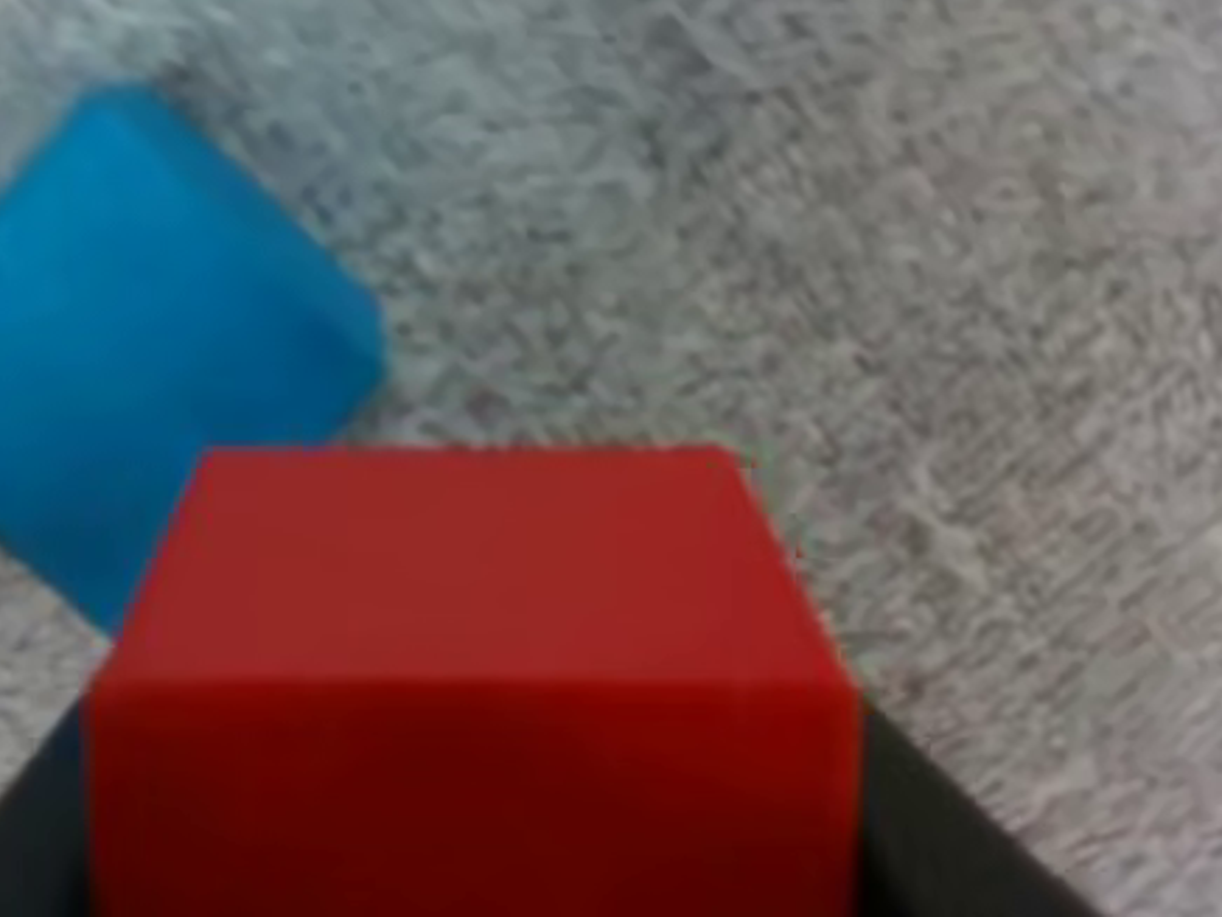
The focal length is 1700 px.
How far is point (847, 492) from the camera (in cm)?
21.1
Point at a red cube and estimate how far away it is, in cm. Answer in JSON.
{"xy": [413, 680], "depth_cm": 8.3}
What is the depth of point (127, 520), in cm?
17.0
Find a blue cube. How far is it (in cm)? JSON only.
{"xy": [133, 315], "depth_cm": 16.9}
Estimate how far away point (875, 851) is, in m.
0.081
